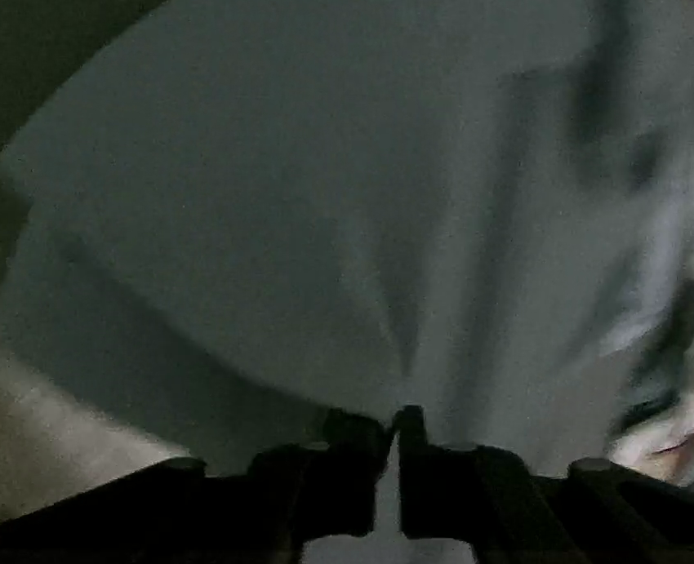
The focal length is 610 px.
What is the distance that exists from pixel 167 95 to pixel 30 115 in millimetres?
50

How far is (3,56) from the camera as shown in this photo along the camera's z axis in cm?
15.1

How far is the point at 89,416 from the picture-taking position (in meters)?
0.190

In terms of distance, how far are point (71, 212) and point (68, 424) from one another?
71mm

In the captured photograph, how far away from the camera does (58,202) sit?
0.581 ft

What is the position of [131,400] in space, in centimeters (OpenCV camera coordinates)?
(-7.7, 4.2, 20.0)

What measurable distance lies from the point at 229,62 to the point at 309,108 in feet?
0.143

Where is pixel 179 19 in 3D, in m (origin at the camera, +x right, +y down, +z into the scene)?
(-0.060, -0.089, 0.187)

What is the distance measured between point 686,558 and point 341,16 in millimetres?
230

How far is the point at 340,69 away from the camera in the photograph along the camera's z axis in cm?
24.2

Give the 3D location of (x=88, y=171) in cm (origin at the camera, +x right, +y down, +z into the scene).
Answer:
(-8.6, -3.5, 18.2)

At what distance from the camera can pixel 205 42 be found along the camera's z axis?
0.647 ft

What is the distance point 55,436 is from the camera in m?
0.184

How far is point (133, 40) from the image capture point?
179mm

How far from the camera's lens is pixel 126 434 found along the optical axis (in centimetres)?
20.2

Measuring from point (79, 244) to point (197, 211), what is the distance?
0.047 metres

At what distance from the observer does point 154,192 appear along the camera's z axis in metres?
0.199

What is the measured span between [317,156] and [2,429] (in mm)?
165

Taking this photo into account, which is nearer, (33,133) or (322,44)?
(33,133)
